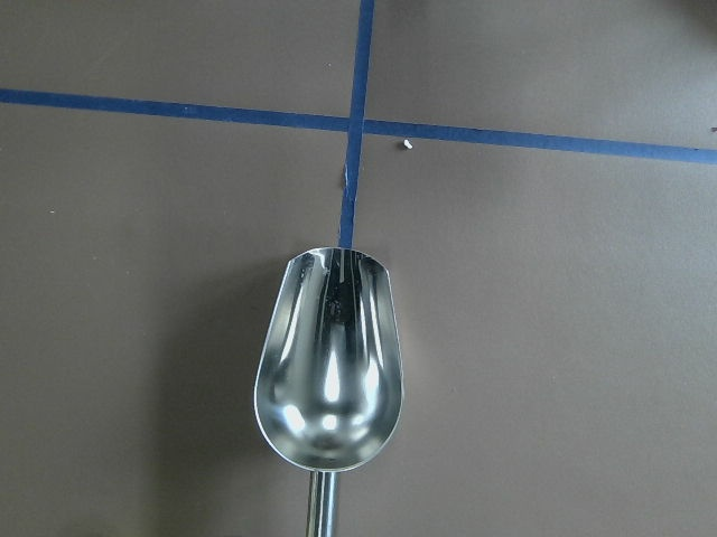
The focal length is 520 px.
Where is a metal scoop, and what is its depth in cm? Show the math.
Position in the image: (329, 379)
Edges: (256, 376), (398, 408)
Span in pixels = sqrt((398 - 256)^2 + (408 - 376)^2) = 146 px
True span ≈ 9.7 cm
Depth = focal length * true span / span in pixels = 520 * 9.7 / 146 = 34.5 cm
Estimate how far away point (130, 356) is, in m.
0.378
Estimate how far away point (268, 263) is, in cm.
37.6
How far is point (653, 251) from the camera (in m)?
0.375
